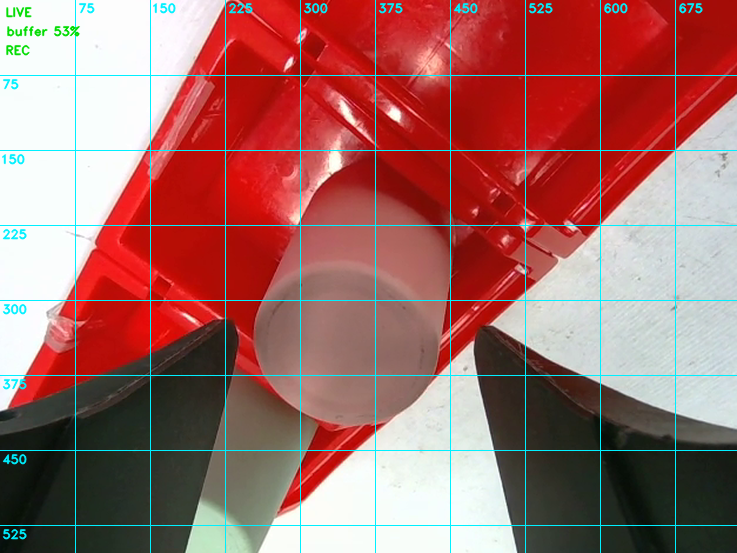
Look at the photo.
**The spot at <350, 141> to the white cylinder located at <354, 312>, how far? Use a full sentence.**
The estimated distance from the white cylinder located at <354, 312> to the spot at <350, 141> is 13.3 centimetres.

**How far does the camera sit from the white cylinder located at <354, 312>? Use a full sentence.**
From the viewpoint of this photo, the white cylinder located at <354, 312> is 14.4 centimetres away.

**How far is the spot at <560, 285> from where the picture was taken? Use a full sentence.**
From the look of it, the spot at <560, 285> is 26.8 centimetres from the camera.

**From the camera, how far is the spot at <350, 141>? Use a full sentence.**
Seen from the camera, the spot at <350, 141> lies at a depth of 24.8 centimetres.

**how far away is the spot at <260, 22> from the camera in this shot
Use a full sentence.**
Relative to the camera, the spot at <260, 22> sits at a depth of 16.3 centimetres.

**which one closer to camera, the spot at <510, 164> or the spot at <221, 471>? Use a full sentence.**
Looking at the spot at <510, 164> and the spot at <221, 471>, the camera sits closer to the spot at <221, 471>.

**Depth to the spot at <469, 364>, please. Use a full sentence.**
The distance between the lens and the spot at <469, 364> is 29.5 centimetres.

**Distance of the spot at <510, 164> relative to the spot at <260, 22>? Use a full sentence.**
In the real scene, the spot at <260, 22> and the spot at <510, 164> are separated by 14.1 centimetres, point to point.

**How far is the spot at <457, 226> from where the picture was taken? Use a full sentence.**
The depth of the spot at <457, 226> is 25.8 centimetres.

